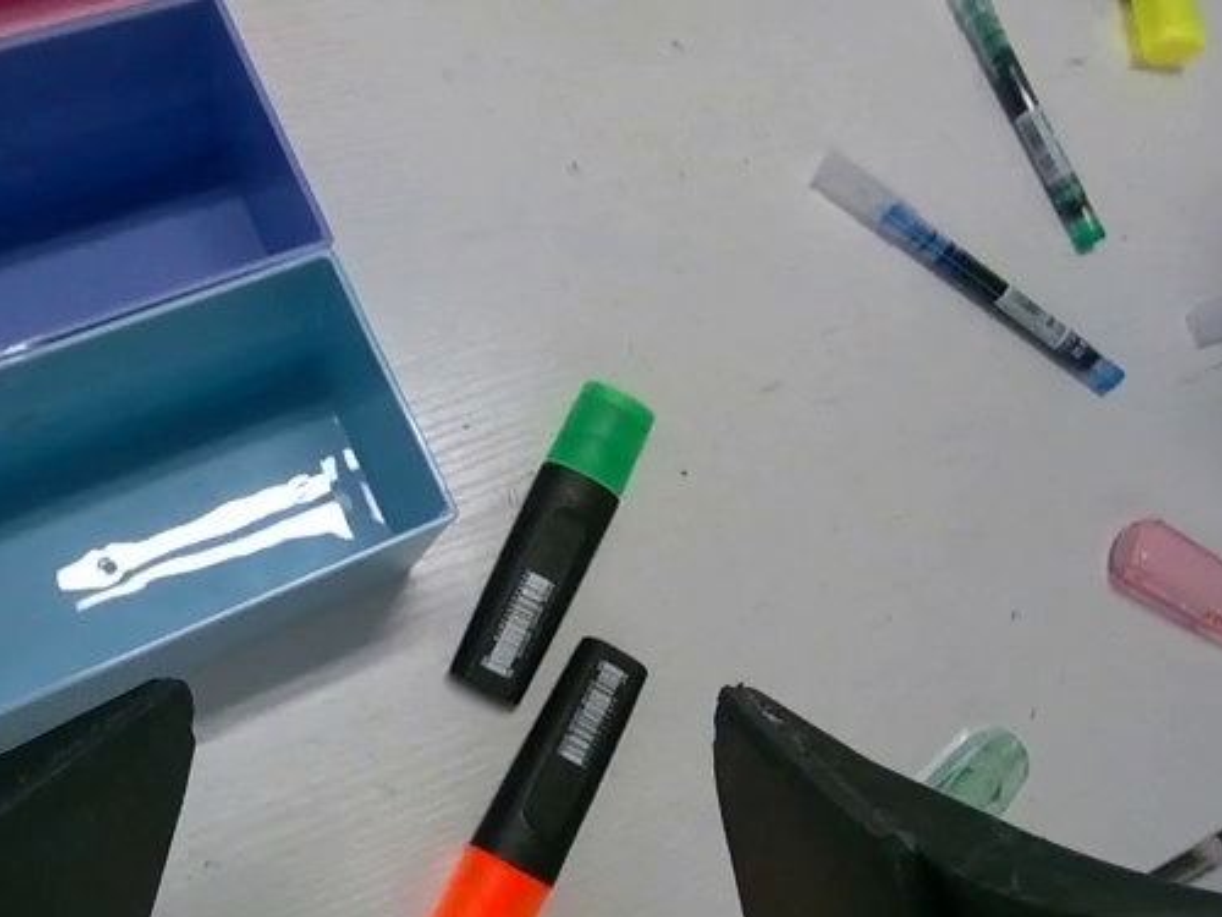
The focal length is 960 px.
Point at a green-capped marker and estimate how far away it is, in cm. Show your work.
Position in the image: (551, 551)
Edge pixels: (479, 692), (622, 395)
Span in the image = √((622 - 479)² + (692 - 395)²) = 330 px
Physical span ≈ 10.4 cm
Depth = focal length × physical span / span in the image = 960 × 10.4 / 330 = 30.3 cm
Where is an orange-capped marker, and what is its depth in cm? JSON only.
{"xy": [538, 808], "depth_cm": 27.9}
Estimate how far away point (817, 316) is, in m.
0.345
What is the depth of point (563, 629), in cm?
30.6
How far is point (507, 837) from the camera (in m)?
0.276
